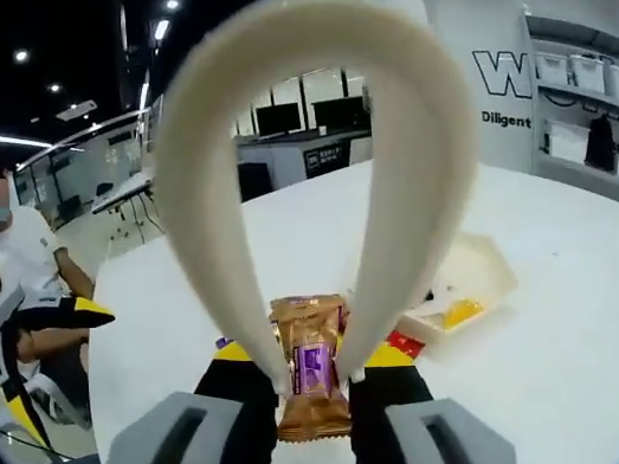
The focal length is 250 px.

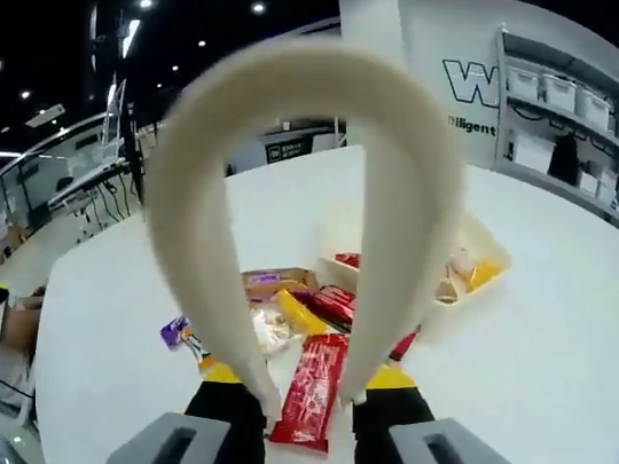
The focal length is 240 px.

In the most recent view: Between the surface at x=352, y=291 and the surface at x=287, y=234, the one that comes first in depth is the surface at x=352, y=291.
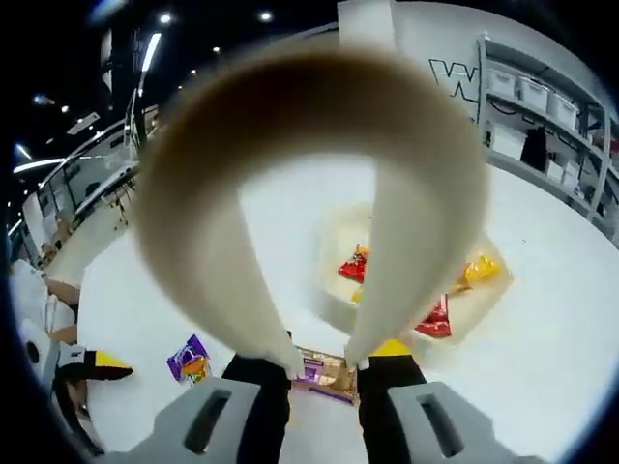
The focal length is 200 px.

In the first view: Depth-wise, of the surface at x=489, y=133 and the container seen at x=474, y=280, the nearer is the container seen at x=474, y=280.
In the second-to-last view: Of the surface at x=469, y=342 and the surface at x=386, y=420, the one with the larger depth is the surface at x=469, y=342.
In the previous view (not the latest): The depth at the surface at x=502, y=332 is 0.5 feet.
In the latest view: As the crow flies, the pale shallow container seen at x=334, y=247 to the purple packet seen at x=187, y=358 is 0.6 feet.
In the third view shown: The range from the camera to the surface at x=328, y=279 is 0.7 feet.
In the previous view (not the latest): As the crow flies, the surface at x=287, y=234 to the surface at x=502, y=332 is 0.9 feet.
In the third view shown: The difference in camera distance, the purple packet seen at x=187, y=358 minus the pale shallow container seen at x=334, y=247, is -0.4 feet.
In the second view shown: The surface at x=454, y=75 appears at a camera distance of 5.8 feet.
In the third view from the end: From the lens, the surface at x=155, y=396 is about 0.6 feet away.
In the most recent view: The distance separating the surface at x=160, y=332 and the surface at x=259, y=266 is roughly 0.5 feet.
